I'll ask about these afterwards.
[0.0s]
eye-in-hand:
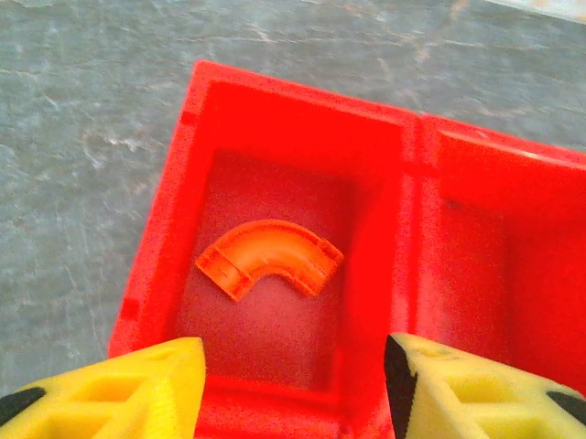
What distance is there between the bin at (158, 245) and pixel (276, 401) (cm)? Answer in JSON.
{"value_cm": 9.8}

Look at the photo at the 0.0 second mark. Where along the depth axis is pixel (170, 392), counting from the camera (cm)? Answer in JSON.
{"value_cm": 7.2}

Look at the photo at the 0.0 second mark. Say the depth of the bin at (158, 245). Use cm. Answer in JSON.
{"value_cm": 15.0}

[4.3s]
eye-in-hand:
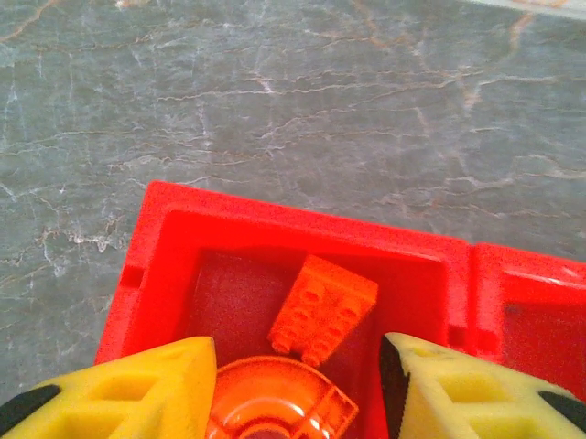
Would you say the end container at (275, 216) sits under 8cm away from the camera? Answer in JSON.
{"value": false}

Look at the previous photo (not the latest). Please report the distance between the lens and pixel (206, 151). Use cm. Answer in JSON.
{"value_cm": 20.8}

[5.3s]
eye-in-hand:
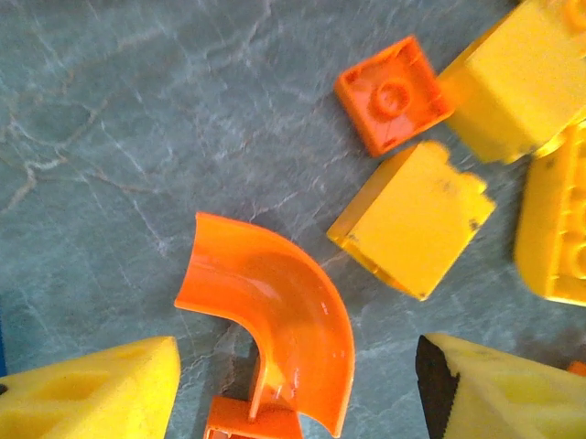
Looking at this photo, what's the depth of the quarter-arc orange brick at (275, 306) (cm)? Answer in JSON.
{"value_cm": 12.7}

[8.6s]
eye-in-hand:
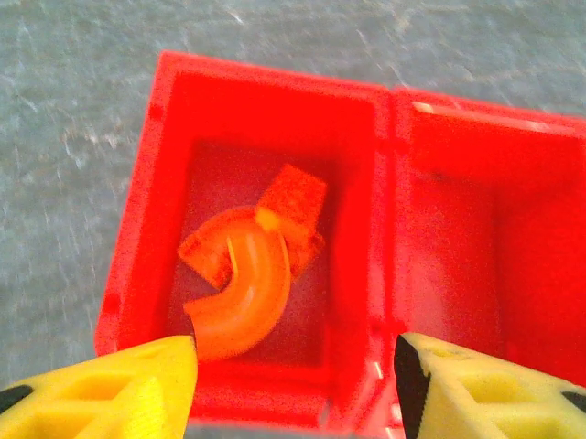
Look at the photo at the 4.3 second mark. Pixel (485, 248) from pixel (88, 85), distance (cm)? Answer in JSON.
{"value_cm": 23.8}

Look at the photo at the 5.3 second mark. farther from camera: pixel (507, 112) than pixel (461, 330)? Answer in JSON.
{"value": false}

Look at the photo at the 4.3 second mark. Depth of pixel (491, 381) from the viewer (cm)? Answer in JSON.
{"value_cm": 6.7}

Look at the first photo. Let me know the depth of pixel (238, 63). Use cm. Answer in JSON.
{"value_cm": 27.7}

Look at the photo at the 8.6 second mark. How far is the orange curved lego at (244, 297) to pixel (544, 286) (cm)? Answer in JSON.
{"value_cm": 17.7}

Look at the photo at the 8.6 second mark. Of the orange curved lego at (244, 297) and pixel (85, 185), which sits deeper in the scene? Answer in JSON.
{"value": "pixel (85, 185)"}

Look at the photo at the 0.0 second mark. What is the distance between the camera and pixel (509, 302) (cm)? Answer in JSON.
{"value_cm": 24.8}

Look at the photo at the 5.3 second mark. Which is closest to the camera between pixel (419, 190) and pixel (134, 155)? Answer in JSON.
{"value": "pixel (419, 190)"}

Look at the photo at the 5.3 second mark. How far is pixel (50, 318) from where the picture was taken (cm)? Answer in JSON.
{"value_cm": 12.8}

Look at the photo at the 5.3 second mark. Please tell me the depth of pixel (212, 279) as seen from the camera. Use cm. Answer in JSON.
{"value_cm": 12.3}

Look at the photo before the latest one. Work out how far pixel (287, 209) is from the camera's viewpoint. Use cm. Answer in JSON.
{"value_cm": 13.7}

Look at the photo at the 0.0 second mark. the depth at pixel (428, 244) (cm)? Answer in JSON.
{"value_cm": 16.9}

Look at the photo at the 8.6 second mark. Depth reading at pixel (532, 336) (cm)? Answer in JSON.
{"value_cm": 21.6}

